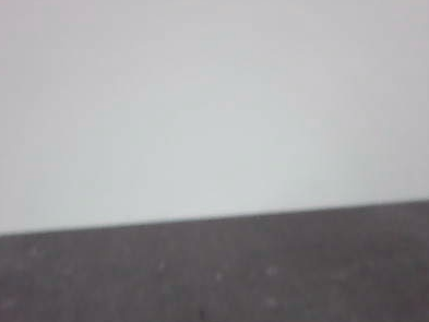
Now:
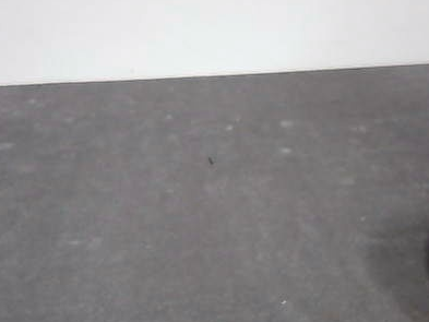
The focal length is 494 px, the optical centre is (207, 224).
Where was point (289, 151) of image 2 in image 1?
[275, 302]
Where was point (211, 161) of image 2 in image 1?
[202, 314]
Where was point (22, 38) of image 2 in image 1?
[27, 194]
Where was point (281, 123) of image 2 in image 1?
[266, 271]
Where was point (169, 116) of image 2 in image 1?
[163, 264]
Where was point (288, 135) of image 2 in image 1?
[273, 284]
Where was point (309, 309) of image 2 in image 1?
out of view
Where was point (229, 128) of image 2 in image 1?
[219, 277]
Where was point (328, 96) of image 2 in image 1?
[308, 240]
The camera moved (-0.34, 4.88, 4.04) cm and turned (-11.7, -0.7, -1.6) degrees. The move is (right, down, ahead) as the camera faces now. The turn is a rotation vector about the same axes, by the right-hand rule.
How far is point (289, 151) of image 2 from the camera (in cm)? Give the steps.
Same point in image 1: (275, 302)
Lens distortion: small
With the camera's turn undone = (275, 302) rotated by (11.7, 0.7, 1.6) degrees = (280, 202)
Shift in y = 202 - 151 = 51 px
Pixels from centre = 202 - 224 = -22 px
Depth = (focal length * move down - pixels from centre * move ahead) / shift = (494 * 4.88 - (-22) * 4.04) / 51 = (2410.72 - (-88.88)) / 51 = 2499.6 / 51 = 49.0 cm
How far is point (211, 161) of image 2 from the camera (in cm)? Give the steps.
Same point in image 1: (202, 314)
Lens distortion: small
With the camera's turn undone = (202, 314) rotated by (11.7, 0.7, 1.6) degrees = (207, 212)
Shift in y = 212 - 161 = 51 px
Pixels from centre = 212 - 224 = -12 px
Depth = (focal length * move down - pixels from centre * move ahead) / shift = (494 * 4.88 - (-12) * 4.04) / 51 = (2410.72 - (-48.48)) / 51 = 2459.2 / 51 = 48.2 cm
